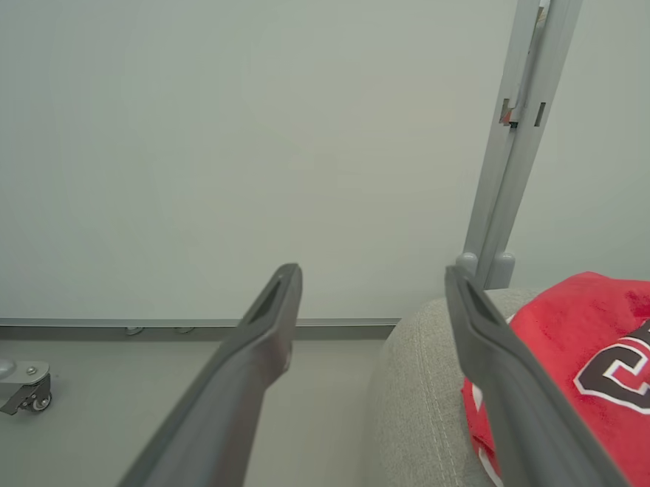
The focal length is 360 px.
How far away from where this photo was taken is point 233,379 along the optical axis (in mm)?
75

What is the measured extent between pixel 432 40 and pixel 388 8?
6.9 centimetres

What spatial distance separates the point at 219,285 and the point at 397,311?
33.5cm

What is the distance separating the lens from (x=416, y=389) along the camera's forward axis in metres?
0.296

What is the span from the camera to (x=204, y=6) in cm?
44.8

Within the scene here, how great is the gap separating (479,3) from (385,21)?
4.75 inches

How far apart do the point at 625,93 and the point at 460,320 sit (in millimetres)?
601

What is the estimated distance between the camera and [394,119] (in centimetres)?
51.2

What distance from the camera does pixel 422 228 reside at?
23.61 inches

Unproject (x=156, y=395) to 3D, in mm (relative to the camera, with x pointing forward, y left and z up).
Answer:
(660, 294, -269)

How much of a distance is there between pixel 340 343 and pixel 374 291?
155mm

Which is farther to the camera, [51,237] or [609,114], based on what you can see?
[51,237]

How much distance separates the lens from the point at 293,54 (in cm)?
47.3

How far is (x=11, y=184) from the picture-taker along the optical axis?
578mm

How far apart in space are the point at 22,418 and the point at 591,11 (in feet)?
3.468

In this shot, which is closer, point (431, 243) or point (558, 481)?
point (558, 481)

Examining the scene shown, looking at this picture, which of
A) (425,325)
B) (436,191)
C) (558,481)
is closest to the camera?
(558,481)

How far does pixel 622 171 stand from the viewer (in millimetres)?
529

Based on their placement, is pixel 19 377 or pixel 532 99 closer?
pixel 532 99

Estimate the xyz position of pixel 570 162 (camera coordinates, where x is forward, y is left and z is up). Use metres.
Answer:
(0.527, -0.384, 0.127)

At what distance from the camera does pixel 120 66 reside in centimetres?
48.7

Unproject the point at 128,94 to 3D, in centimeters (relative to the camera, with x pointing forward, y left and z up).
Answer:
(50.5, 26.1, 20.0)

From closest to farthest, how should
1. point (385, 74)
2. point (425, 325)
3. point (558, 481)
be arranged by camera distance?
point (558, 481) → point (425, 325) → point (385, 74)
